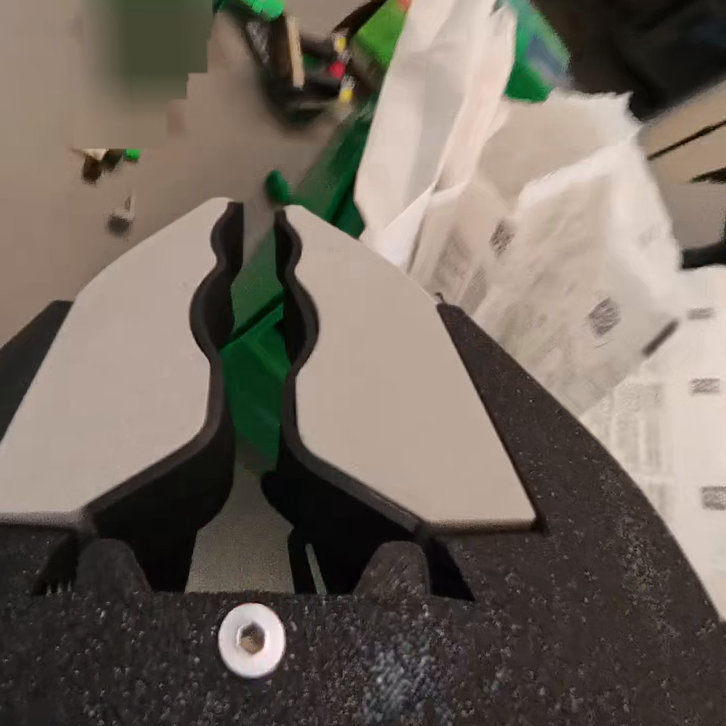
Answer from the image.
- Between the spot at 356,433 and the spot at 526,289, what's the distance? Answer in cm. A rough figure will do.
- 15cm.
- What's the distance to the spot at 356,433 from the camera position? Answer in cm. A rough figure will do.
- 8cm.
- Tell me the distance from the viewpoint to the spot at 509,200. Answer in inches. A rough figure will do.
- 8in.
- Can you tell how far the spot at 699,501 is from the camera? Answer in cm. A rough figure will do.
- 27cm.
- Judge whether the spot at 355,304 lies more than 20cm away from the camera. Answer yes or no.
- No.
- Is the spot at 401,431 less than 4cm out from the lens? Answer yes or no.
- No.
